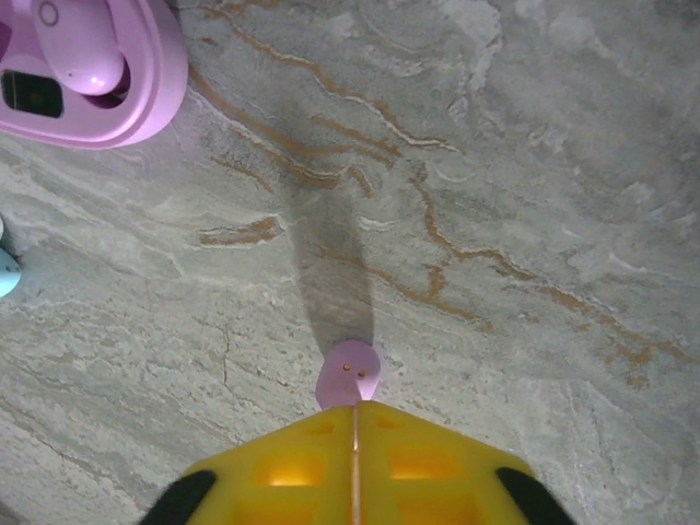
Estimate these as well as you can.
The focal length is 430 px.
Q1. At which pixel can you see the loose pink earbud, and how far away, in centimetres?
A1. (350, 374), 11 cm

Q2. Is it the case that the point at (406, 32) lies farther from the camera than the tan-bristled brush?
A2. no tan-bristled brush visible

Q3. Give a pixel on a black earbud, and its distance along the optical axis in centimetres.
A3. can't see any black earbud

